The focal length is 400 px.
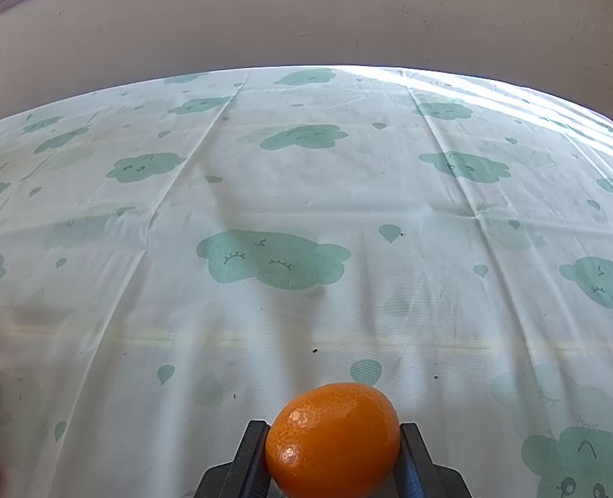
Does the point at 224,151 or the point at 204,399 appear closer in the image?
the point at 204,399

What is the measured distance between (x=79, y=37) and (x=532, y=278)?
0.86 metres

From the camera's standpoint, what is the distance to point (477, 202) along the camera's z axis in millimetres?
230

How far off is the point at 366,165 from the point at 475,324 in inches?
5.57

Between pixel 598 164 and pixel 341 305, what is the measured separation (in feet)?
1.00

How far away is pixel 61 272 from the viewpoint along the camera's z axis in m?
0.19

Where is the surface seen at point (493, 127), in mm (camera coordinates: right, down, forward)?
(168, -120, 335)

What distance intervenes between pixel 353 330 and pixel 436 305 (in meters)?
0.04

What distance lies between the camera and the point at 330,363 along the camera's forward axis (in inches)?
5.64

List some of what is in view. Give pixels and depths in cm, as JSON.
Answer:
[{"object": "bench", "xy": [459, 253], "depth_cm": 19.2}, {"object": "orange mandarin", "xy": [332, 444], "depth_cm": 9.0}]

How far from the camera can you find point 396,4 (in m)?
0.60

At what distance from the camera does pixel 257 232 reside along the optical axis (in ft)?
0.68

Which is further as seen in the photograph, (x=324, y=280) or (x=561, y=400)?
(x=324, y=280)

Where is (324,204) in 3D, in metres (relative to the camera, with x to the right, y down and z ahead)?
(0.010, -0.025, 0.227)

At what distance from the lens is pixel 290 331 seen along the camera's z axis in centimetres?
15.6

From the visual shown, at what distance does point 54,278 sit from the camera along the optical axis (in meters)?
0.19

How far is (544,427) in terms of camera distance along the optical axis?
0.12 metres

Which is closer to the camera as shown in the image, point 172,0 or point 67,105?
point 67,105
